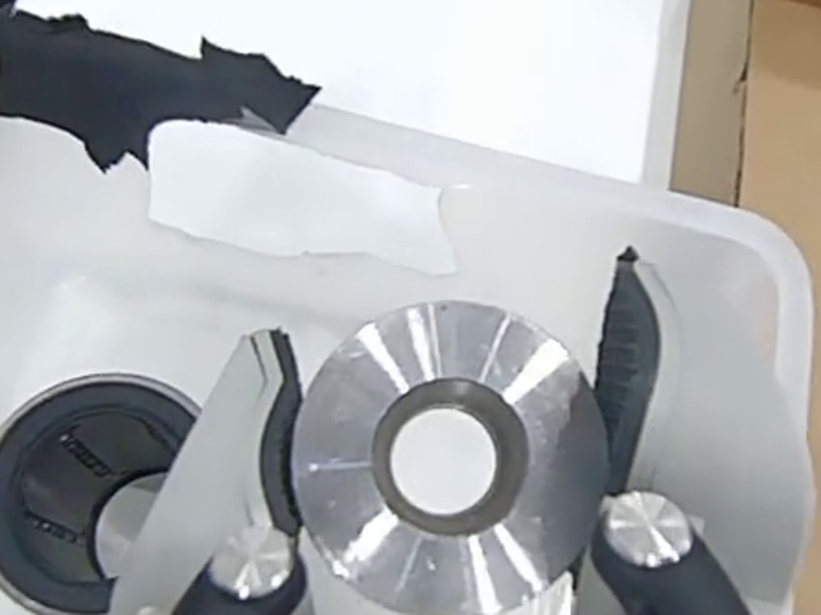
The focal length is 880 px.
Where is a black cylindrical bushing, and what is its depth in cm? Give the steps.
Location: (72, 499)
Edges: (16, 598), (118, 375)
Apparent span = √((118 - 16)² + (598 - 375)²) = 245 px
Actual span ≈ 4.9 cm
Depth = focal length · actual span / apparent span = 880 · 4.9 / 245 = 17.6 cm
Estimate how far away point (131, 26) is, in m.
0.30
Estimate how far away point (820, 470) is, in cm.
28.2
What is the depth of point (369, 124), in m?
0.19
